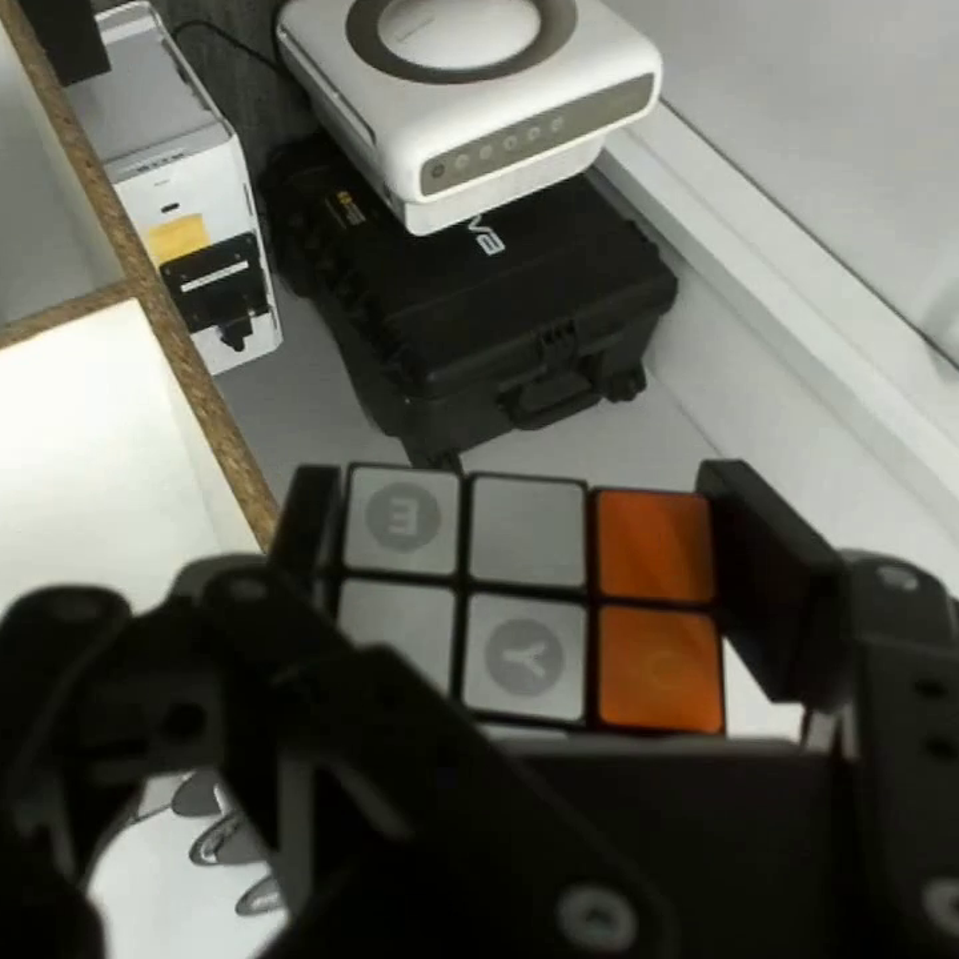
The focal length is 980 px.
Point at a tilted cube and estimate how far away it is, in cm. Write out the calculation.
Pixel: (528, 601)
Endpoints: (336, 588), (711, 615)
Size in the image = √((711 − 336)² + (615 − 588)²) = 376 px
True size ≈ 5.8 cm
Distance = focal length × true size ÷ size in the image = 980 × 5.8 ÷ 376 = 15.1 cm
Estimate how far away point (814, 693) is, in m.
0.131
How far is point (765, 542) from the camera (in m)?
0.144
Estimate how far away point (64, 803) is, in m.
0.097
